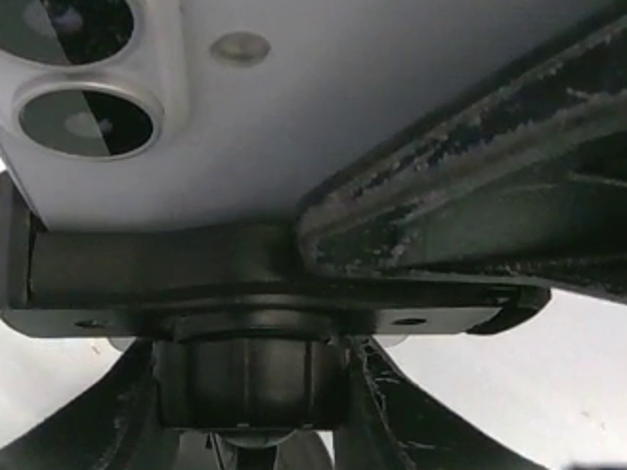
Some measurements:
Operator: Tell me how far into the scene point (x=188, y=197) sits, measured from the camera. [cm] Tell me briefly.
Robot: From the viewpoint of this photo, point (x=188, y=197) is 11.1 centimeters away.
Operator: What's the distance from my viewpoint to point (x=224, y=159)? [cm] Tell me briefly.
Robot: Measured from the camera, point (x=224, y=159) is 10.2 centimeters away.
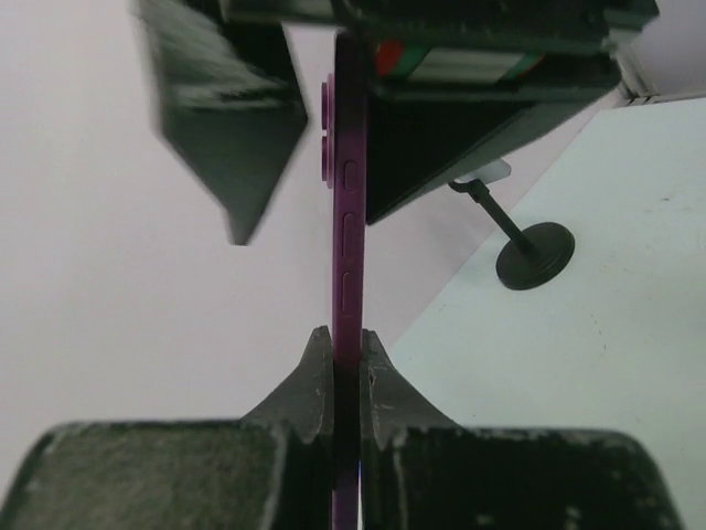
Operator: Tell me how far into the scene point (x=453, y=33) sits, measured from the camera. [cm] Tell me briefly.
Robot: From the viewpoint of this photo, point (x=453, y=33) is 6.5 centimeters away.
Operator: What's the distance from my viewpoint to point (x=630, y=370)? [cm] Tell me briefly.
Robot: Measured from the camera, point (x=630, y=370) is 40.8 centimeters away.
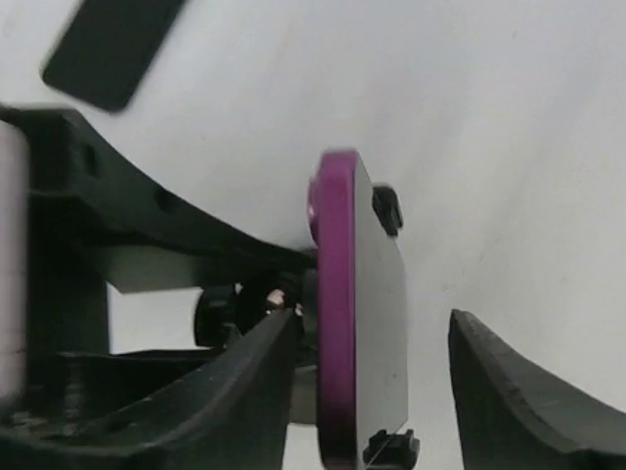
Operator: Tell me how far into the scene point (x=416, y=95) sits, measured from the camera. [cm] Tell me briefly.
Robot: From the viewpoint of this photo, point (x=416, y=95) is 39.3 centimeters away.
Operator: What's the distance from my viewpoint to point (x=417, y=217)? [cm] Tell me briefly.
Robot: Measured from the camera, point (x=417, y=217) is 37.4 centimeters away.
